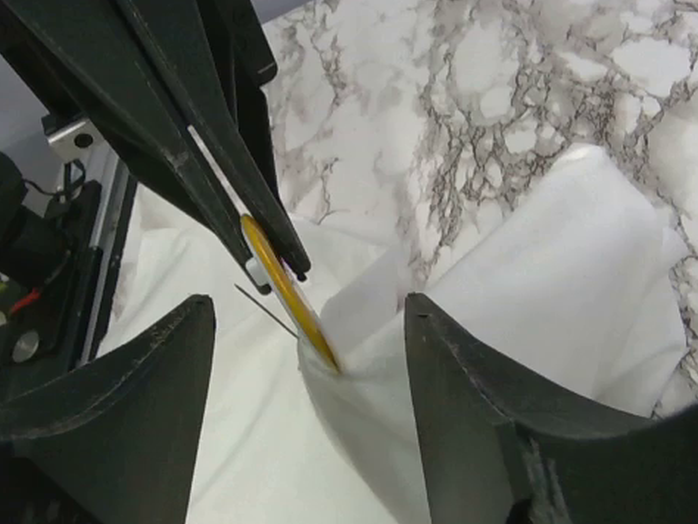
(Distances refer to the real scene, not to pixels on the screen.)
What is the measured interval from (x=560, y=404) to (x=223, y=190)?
0.093m

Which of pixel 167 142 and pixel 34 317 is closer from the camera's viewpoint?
pixel 167 142

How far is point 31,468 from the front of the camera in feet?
0.196

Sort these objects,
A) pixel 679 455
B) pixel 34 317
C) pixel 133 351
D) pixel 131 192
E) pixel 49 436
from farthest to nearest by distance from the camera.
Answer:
pixel 131 192, pixel 34 317, pixel 133 351, pixel 49 436, pixel 679 455

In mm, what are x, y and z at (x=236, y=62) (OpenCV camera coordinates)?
(-36, -63, 178)

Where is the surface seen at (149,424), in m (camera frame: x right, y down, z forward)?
(-0.034, 0.027, 0.098)

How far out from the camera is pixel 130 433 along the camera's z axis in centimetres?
8.9

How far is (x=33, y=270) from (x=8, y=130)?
369 mm

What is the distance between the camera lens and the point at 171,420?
110 mm

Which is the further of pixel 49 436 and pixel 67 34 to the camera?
pixel 67 34

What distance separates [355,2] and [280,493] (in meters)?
0.462

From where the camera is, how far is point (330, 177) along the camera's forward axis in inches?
18.13

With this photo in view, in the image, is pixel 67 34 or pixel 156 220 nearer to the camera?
pixel 67 34

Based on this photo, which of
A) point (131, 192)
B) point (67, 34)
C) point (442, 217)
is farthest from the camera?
point (131, 192)

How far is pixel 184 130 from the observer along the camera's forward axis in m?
0.137

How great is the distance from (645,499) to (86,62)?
135 millimetres

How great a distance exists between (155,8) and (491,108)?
0.334m

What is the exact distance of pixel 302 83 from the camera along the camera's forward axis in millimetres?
541

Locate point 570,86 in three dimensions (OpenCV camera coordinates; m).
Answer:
(0.156, -0.124, 0.403)

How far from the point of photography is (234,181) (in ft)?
0.457

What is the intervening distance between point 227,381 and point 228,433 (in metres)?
0.036

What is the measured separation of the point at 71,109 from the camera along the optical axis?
0.594ft

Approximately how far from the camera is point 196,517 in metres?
0.356
